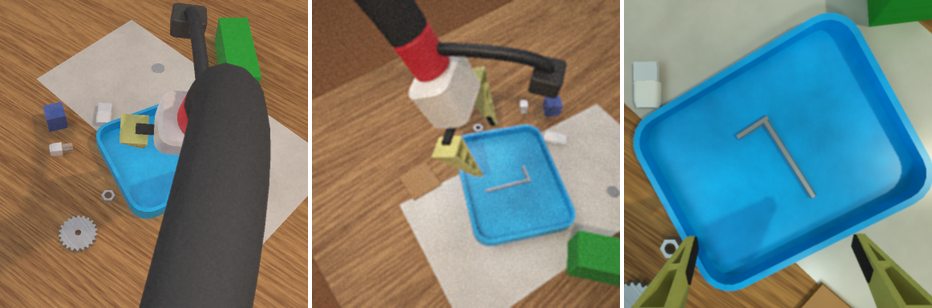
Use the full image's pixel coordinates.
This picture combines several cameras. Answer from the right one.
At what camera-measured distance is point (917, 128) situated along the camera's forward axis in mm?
222

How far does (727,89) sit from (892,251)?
19.6cm

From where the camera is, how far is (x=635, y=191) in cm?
21.5

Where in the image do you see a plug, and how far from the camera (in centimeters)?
(647, 85), 20.2 centimeters

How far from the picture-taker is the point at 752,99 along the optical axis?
0.700ft

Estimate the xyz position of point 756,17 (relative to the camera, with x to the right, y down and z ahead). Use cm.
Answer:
(-1.9, -11.6, 21.4)

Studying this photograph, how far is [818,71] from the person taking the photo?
214 mm

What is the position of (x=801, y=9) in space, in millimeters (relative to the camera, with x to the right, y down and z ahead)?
(18, -121, 215)

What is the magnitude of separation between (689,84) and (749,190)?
10.6 cm

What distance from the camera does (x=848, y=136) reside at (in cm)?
21.7

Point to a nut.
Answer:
(666, 248)

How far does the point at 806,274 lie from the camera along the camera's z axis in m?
0.223

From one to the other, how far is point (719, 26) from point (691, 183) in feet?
0.454

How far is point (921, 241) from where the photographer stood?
8.88 inches

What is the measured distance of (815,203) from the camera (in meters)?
0.218

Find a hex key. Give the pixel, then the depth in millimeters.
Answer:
[782,150], 210 millimeters

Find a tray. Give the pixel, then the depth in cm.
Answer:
[750, 174], 21.5 cm

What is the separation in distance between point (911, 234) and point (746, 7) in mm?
236
